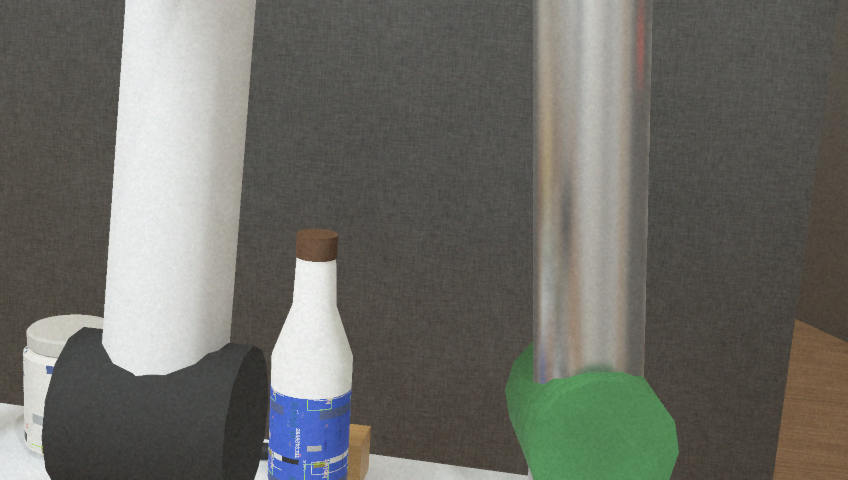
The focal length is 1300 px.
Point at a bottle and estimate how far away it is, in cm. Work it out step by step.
Pixel: (311, 372)
Opposite edges: (272, 353), (352, 356)
Size in the image = √((352 − 272)² + (356 − 353)²) = 80 px
Actual size ≈ 5.8 cm
Depth = focal length × actual size ÷ size in the image = 1300 × 5.8 ÷ 80 = 94.2 cm
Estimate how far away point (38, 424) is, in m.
1.074
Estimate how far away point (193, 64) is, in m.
0.656
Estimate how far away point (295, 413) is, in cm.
94.6
